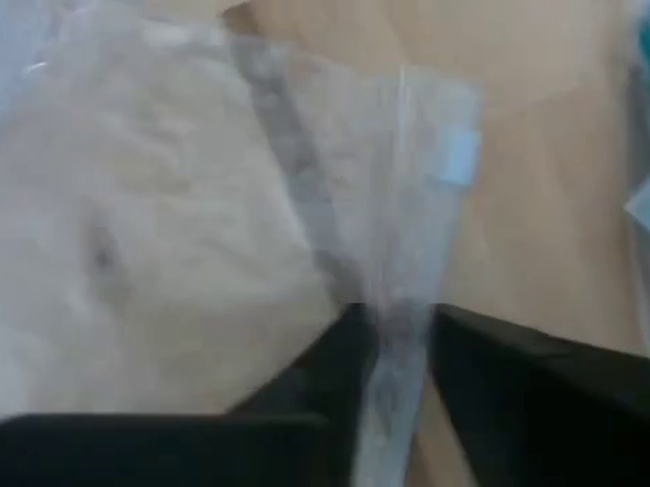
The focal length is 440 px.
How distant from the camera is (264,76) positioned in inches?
4.62

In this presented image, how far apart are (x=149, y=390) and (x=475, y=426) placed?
0.252 feet

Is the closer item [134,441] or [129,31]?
[134,441]

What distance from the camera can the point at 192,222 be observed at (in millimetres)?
113

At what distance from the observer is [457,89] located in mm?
115

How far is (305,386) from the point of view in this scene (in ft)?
0.218

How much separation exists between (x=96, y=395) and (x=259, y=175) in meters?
0.066

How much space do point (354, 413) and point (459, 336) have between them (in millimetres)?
26

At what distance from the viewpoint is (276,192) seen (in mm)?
113

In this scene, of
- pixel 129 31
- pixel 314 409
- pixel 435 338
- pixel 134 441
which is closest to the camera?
pixel 134 441

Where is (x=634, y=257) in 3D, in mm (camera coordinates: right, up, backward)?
(79, -4, -106)

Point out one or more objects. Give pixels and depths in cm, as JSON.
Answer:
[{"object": "bag", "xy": [123, 232], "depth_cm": 11.3}]

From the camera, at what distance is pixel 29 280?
11.3 cm

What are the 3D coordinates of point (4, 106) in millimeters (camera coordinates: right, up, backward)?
(-83, 36, -119)

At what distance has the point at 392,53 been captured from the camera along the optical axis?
0.117 metres

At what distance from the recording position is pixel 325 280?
0.359ft

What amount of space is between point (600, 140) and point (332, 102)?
2.82 inches

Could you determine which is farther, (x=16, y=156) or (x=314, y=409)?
(x=16, y=156)
